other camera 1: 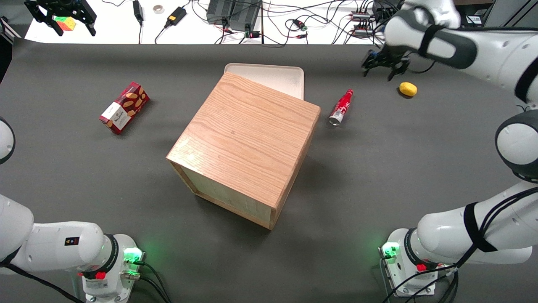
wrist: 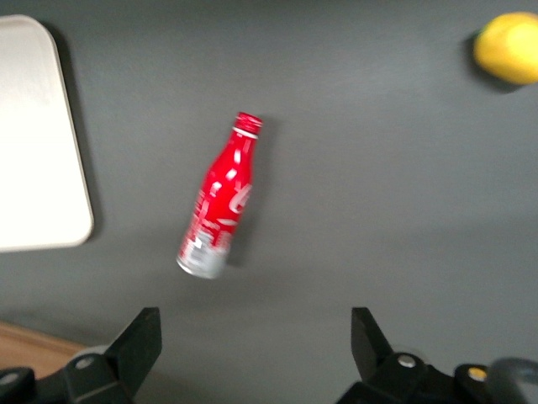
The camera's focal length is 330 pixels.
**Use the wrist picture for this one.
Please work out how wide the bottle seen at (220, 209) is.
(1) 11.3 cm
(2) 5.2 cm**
(2)

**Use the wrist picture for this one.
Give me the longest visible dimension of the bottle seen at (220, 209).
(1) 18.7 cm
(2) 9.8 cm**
(1)

